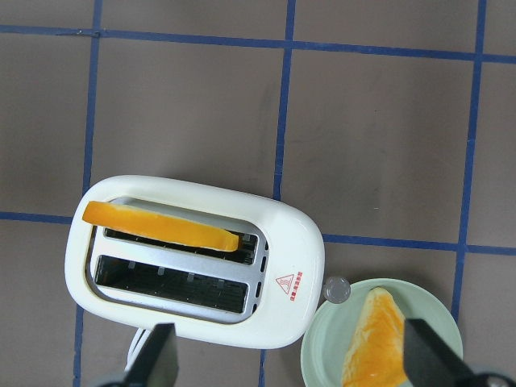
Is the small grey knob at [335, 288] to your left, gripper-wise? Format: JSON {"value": false}
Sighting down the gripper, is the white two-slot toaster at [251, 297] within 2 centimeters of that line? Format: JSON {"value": false}
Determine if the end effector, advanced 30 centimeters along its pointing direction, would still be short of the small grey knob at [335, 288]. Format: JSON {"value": false}
